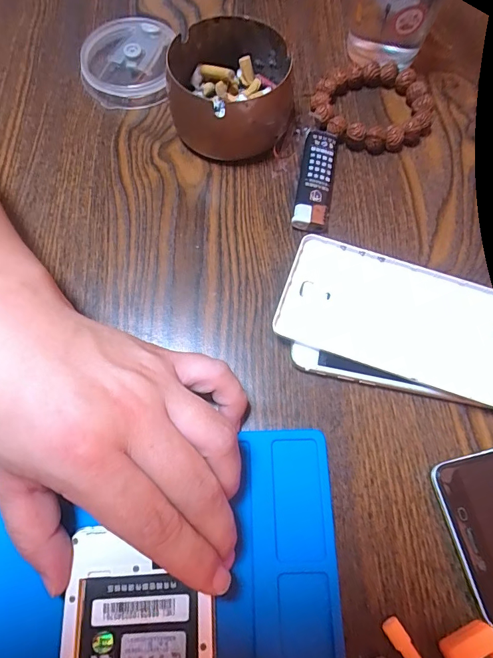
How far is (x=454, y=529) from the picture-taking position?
20.3 centimetres

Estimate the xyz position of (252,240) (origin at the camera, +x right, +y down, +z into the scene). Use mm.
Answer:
(4, -59, 271)

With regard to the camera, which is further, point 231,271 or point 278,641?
point 231,271

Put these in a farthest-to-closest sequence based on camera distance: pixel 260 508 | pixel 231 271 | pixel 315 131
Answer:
pixel 315 131 > pixel 231 271 > pixel 260 508

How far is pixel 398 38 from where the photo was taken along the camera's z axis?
0.991 feet

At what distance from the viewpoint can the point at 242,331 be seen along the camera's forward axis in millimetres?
248

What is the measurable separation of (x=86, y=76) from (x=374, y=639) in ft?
1.35

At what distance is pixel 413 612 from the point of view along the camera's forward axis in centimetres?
19.6

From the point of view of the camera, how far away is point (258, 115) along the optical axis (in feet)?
0.87

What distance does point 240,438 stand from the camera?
0.22 m

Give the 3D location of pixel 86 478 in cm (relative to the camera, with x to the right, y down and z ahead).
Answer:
(-6.1, 5.8, 15.5)

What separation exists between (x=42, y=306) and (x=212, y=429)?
0.10m

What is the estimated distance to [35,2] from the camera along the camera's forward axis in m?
0.35

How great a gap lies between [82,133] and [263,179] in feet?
0.47

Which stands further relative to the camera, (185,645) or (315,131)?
(315,131)

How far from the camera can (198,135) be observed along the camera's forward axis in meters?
0.28

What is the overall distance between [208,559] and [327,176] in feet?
0.80

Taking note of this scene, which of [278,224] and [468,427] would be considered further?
[278,224]

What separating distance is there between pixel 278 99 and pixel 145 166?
104mm

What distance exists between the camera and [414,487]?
0.22 m

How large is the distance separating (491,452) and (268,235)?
7.23 inches

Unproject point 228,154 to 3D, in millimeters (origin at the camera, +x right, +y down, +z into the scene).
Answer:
(-13, -126, 290)

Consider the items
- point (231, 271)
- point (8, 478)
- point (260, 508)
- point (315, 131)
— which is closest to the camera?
point (8, 478)
